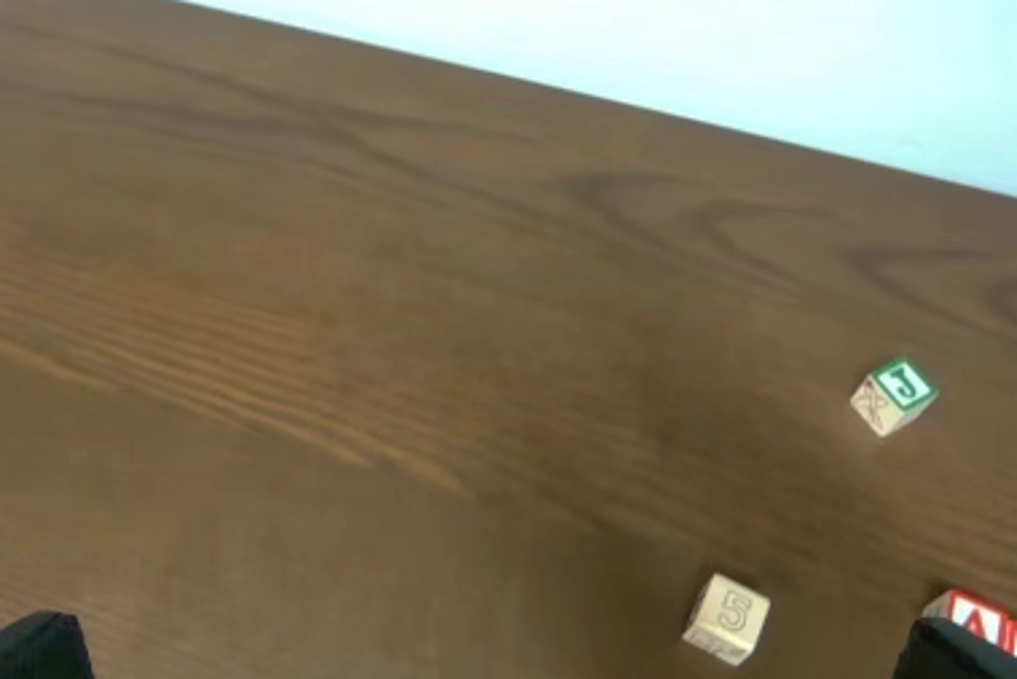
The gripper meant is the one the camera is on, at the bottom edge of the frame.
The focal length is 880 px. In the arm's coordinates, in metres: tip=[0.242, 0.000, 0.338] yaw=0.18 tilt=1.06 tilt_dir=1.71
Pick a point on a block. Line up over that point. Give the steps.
Block: at (731, 607)
Going straight down, the gripper lands: below the image
Offset right in the image: about 0.145 m
Offset up in the image: about 0.113 m
Image right, in the arm's axes = (cos(yaw), sin(yaw)) = (cos(0.18), sin(0.18)) = (0.984, 0.179)
Image up, in the arm's axes = (-sin(yaw), cos(yaw)) = (-0.179, 0.984)
Move = offset right * image right + offset up * image up = 0.145 * (0.984, 0.179) + 0.113 * (-0.179, 0.984) = (0.122, 0.137) m
New position = tip + move = (0.242, 0.000) + (0.122, 0.137) = (0.364, 0.137) m
Length of the move = sqrt(0.122^2 + 0.137^2) = 0.183 m
Already lined up (within 0.02 m)? 0.183 >= 0.02, so no
